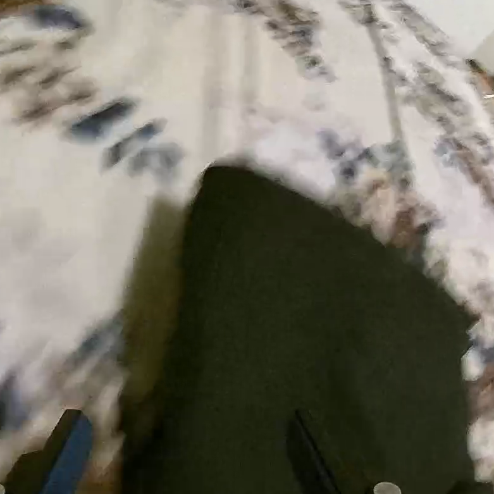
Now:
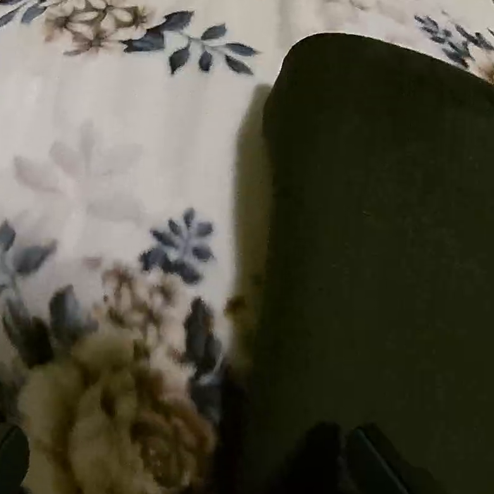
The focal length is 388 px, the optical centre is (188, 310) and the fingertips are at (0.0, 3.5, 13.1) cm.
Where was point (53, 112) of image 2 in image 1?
out of view
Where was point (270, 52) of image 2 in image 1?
[191, 161]
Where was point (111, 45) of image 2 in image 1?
[52, 123]
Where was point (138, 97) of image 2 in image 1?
[73, 188]
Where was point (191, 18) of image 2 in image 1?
[130, 112]
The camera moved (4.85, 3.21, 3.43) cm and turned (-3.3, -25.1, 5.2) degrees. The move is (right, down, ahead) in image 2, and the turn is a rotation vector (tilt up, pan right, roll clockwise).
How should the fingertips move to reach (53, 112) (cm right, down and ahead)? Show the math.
Same point in image 1: out of view, so can't triangulate
Depth by eye ~ 18.0 cm
Right of the camera ~ -7.3 cm
Down from the camera ~ -10.6 cm
Offset = (right, down, depth) - fingertips = (-7.3, -10.6, 18.0) - (0.0, 3.5, 13.1) = (-7.3, -14.1, 4.9) cm
Between the fingers? no
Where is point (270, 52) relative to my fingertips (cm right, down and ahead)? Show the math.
Same point in image 1: (191, 161)
Lens distortion: too large to triangulate
Depth by eye ~ 18.4 cm
Right of the camera ~ 4.7 cm
Down from the camera ~ -14.9 cm
Offset = (right, down, depth) - fingertips = (4.7, -14.9, 18.4) - (0.0, 3.5, 13.1) = (4.7, -18.4, 5.3) cm
Between the fingers? no
